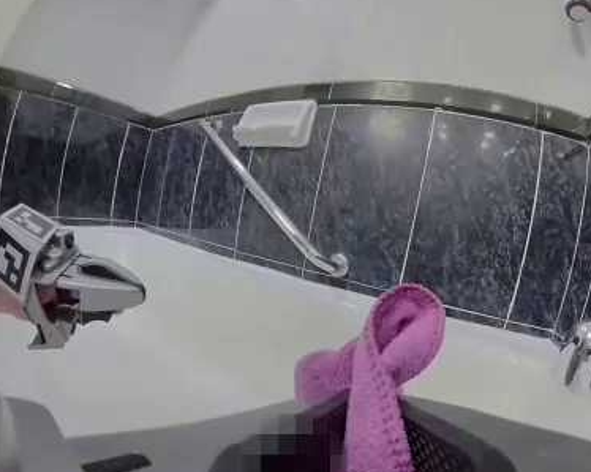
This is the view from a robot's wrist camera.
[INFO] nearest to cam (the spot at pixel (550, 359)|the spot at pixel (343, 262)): The spot at pixel (550, 359)
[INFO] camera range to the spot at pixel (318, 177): 22 in
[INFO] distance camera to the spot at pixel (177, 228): 34 in
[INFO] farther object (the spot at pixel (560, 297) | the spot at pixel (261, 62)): The spot at pixel (261, 62)
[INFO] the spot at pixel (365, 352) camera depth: 3 in
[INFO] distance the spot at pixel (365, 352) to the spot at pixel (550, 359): 17 in
